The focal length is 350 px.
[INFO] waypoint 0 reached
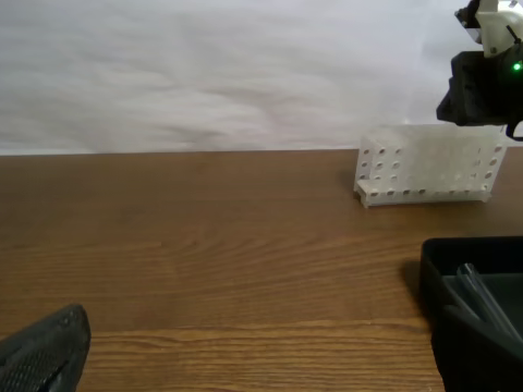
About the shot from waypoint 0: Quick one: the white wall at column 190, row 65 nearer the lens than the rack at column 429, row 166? No
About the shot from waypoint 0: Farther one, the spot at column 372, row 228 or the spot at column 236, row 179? The spot at column 236, row 179
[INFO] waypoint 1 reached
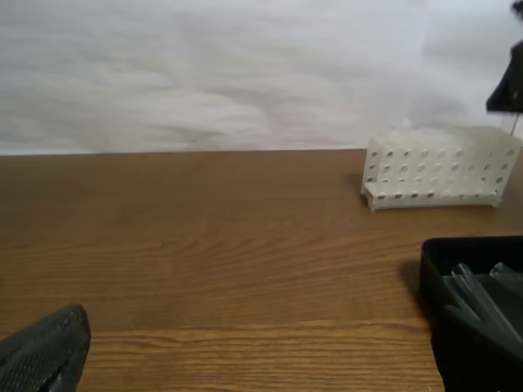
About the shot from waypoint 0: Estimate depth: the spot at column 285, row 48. 548 mm
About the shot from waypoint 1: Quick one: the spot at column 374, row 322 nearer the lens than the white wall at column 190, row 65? Yes
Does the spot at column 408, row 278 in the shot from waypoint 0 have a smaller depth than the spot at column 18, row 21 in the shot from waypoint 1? Yes
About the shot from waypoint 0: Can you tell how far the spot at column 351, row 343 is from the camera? 292 mm
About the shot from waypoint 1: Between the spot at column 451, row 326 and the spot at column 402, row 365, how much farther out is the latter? 187 mm
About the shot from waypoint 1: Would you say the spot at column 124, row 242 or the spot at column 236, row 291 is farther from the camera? The spot at column 124, row 242
